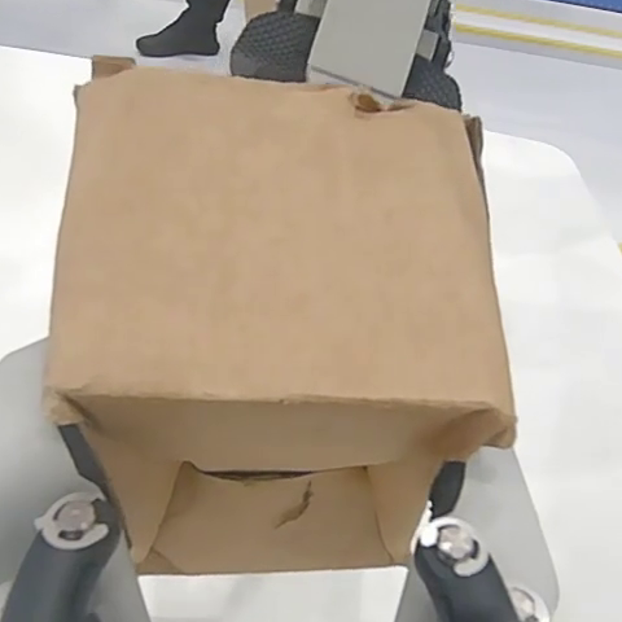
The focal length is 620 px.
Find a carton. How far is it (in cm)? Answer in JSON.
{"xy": [275, 244], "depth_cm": 10.1}
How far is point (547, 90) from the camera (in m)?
2.33
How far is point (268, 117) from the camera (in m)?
0.11
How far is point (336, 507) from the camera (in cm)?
14.7
